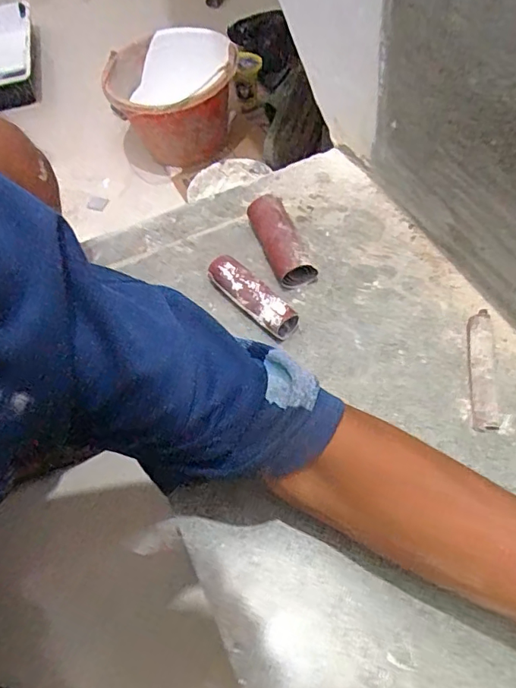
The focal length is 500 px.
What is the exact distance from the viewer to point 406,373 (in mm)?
414

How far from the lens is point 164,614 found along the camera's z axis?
0.584m

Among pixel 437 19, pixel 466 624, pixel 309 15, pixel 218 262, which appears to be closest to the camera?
pixel 466 624

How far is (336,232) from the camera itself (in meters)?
0.511

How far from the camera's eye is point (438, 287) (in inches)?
18.20

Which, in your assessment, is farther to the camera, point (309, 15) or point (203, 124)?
point (203, 124)

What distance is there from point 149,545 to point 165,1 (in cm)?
168.2

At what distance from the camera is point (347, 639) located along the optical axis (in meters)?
0.311

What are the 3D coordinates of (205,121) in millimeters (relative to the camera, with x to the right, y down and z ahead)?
(-105, -443, 1006)

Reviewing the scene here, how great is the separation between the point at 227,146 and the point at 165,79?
0.175m

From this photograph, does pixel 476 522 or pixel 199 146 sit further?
pixel 199 146

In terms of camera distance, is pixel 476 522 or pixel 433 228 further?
pixel 433 228

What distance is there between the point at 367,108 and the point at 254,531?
0.419 meters

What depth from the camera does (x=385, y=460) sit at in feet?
0.895

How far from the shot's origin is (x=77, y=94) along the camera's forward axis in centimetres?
177.6

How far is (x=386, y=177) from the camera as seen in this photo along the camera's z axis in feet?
1.735

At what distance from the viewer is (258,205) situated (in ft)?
1.627

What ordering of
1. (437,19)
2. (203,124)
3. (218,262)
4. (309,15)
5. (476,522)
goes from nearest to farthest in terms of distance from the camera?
(476,522), (437,19), (218,262), (309,15), (203,124)

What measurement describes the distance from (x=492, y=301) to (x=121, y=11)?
173.6cm

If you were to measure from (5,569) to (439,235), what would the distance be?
1.968 feet

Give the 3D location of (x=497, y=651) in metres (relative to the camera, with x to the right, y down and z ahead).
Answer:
(0.144, 0.185, 0.304)

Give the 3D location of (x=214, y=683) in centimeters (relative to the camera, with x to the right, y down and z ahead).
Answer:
(-4.7, 36.7, 54.6)

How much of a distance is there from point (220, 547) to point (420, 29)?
42.5 cm
